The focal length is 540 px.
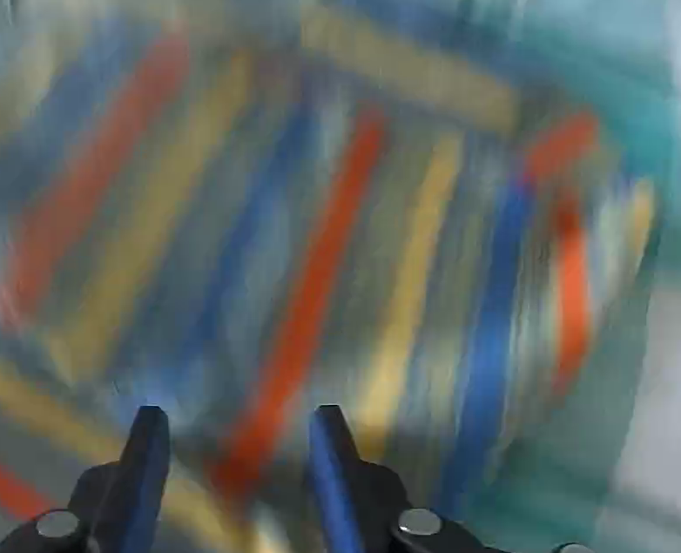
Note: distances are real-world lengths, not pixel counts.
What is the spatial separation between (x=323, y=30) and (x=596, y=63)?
0.108 m

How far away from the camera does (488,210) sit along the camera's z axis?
153mm

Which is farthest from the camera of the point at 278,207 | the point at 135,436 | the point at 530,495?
the point at 278,207

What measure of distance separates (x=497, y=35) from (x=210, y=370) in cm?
15.6

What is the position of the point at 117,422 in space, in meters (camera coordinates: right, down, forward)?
(-0.055, 0.037, 0.122)

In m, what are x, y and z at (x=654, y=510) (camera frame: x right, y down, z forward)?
(0.093, 0.064, 0.123)

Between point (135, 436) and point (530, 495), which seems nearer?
point (135, 436)

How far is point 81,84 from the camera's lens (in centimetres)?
16.0

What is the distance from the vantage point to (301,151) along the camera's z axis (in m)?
0.156

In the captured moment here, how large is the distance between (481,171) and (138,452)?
123 mm

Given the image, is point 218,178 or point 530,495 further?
point 218,178

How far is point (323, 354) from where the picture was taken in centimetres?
13.5

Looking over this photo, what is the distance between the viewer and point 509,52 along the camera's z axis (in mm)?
178

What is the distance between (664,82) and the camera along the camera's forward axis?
18.1cm

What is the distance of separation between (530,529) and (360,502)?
6.6 centimetres

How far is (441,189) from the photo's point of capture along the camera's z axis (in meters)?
0.154

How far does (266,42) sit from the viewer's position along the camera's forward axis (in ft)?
0.559

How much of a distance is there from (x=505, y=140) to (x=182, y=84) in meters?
0.106

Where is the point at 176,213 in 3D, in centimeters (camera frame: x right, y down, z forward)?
(-4.6, -1.8, 14.5)

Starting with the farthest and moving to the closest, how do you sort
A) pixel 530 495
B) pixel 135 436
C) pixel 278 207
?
pixel 278 207 > pixel 530 495 > pixel 135 436

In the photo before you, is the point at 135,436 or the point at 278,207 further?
the point at 278,207

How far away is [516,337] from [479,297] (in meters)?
0.015

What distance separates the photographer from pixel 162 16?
0.173m
